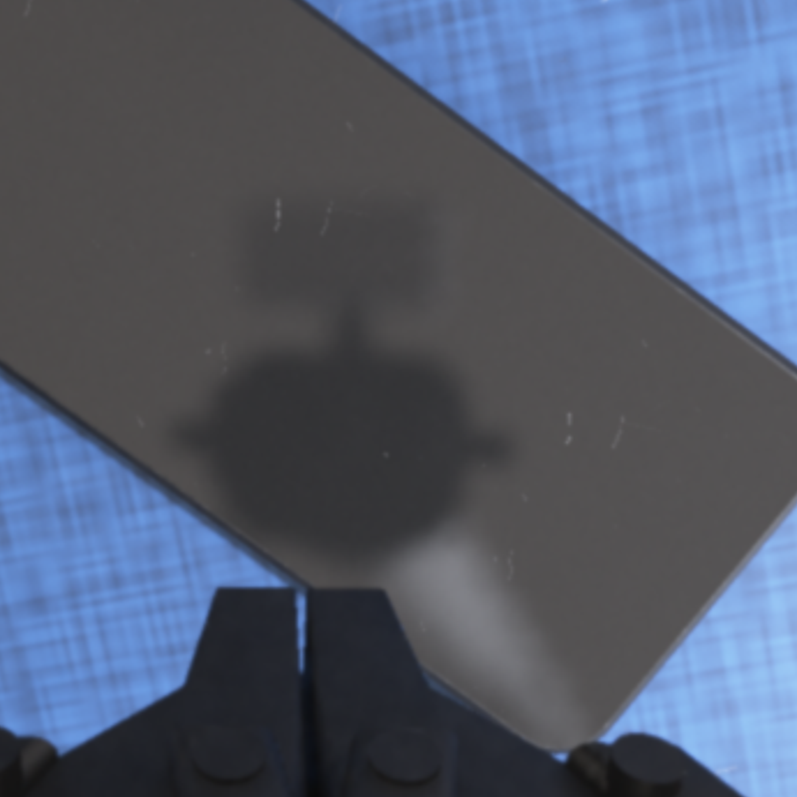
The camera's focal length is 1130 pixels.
Determine if the end effector, advanced 200 millimeters along its pointing direction, would still be short of the phone at (324, 306).
no
to point at the phone at (324, 306) how must the gripper move in left right and up down
[mm]
right 8 millimeters / up 1 millimeter
How far ahead of the fingertips is the point at (786, 717), measured along the gripper's pointing direction? [mm]
approximately 77 millimeters
